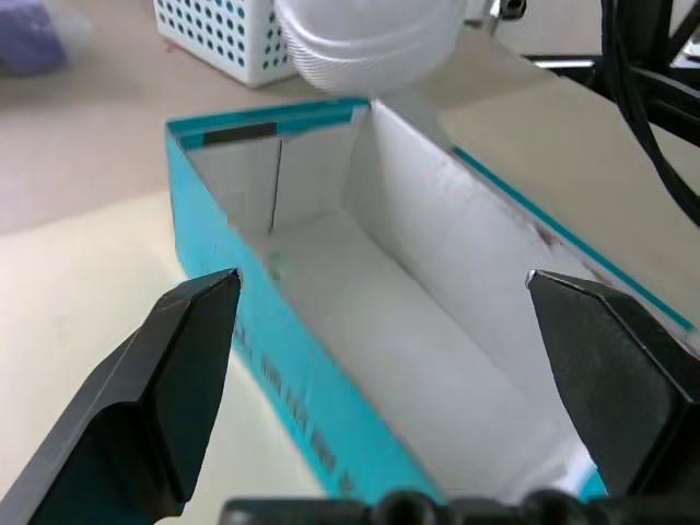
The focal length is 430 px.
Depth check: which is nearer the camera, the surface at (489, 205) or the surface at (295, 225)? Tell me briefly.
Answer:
Should be the surface at (489, 205).
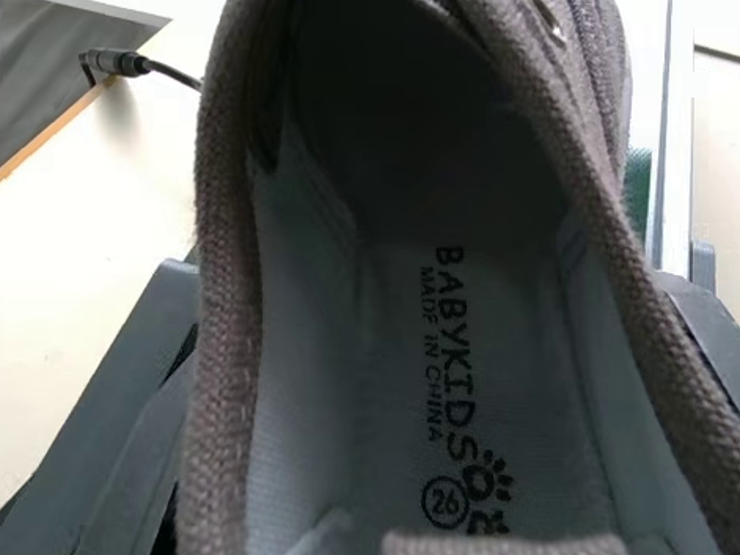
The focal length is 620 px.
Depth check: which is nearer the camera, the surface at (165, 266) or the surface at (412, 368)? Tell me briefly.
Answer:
Should be the surface at (165, 266).
